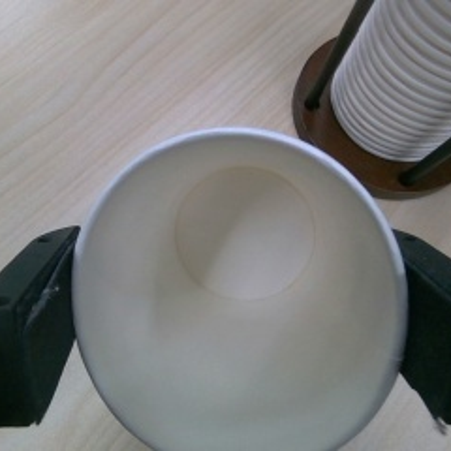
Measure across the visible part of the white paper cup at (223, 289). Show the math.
Real span ≈ 6.3 cm
Edge pixels: (74, 289), (404, 289)
Span in the image = 404 − 74 = 330 px
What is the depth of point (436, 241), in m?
0.216
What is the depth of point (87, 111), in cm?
22.9
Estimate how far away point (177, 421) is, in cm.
8.5
